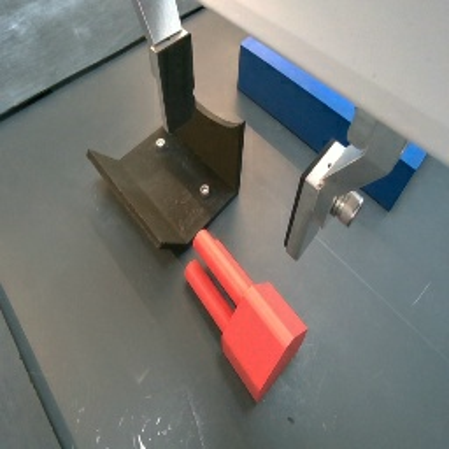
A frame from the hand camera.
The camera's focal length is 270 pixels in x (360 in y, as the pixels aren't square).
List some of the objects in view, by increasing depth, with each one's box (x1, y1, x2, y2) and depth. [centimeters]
red plastic plug: [186, 230, 307, 402]; 18.8 cm
black plastic holder: [88, 103, 246, 249]; 29.7 cm
blue rectangular block: [239, 37, 426, 210]; 31.7 cm

